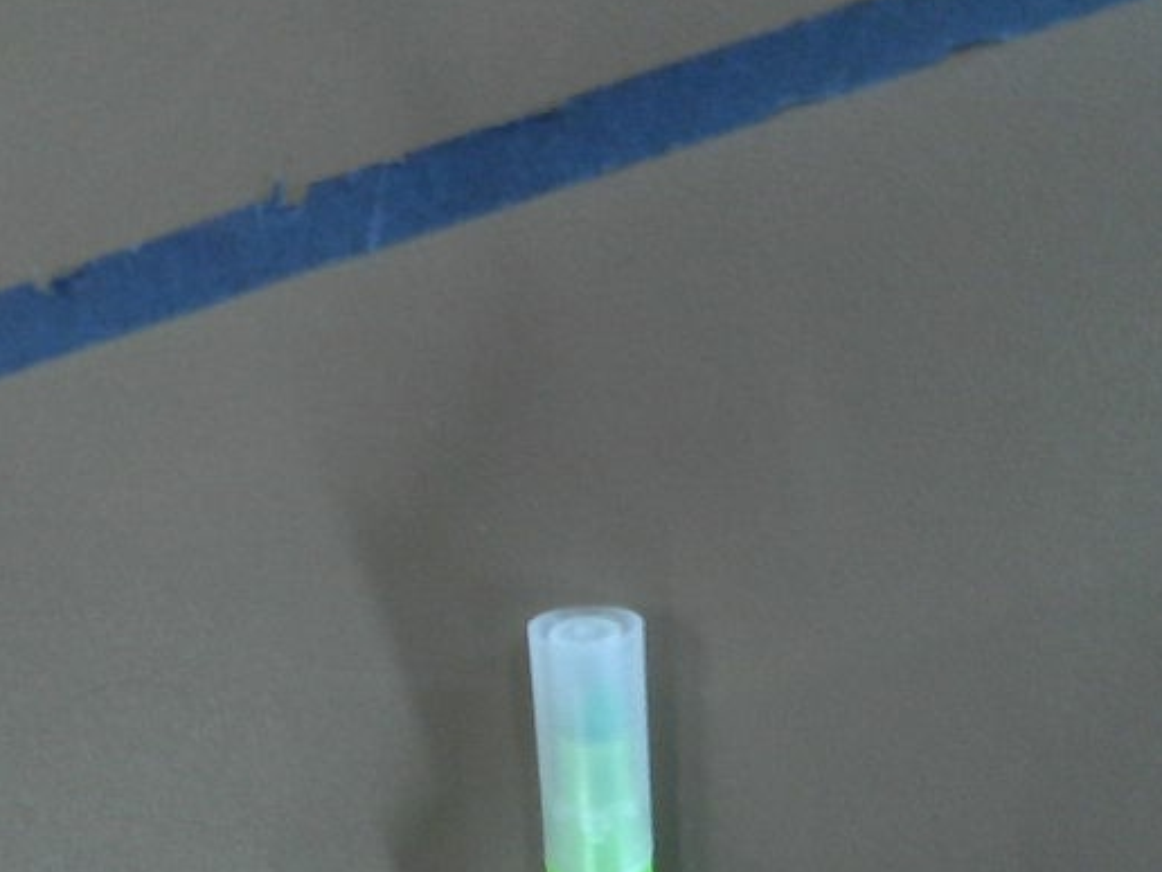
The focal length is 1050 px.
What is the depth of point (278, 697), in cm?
15.3
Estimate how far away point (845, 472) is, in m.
0.15
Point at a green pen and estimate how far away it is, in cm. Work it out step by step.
Location: (604, 870)
Opposite edges: (544, 833), (652, 828)
Size in the image = √((652 - 544)² + (833 - 828)²) = 108 px
True size ≈ 1.5 cm
Distance = focal length · true size / size in the image = 1050 · 1.5 / 108 = 14.6 cm
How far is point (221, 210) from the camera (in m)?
0.14
